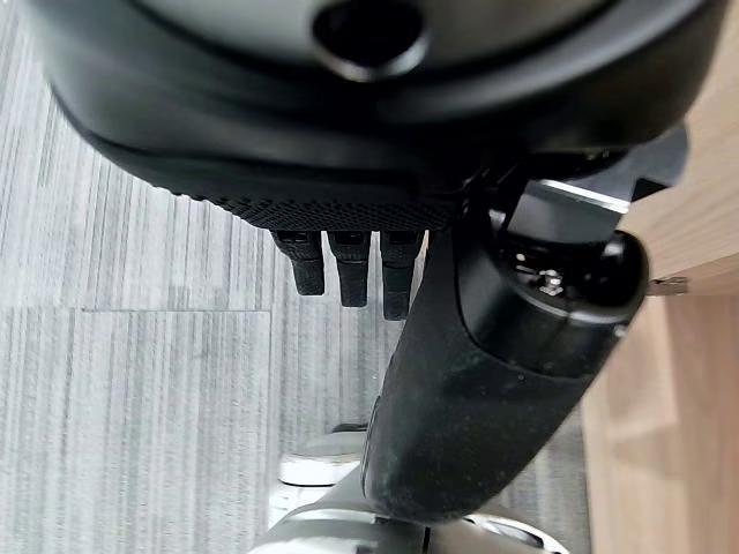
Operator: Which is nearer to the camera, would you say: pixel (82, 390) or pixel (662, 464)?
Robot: pixel (662, 464)
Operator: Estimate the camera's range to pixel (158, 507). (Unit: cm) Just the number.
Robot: 52.8
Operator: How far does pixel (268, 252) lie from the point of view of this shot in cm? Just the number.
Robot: 58.4
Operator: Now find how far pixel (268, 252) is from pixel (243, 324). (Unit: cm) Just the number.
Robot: 12.5
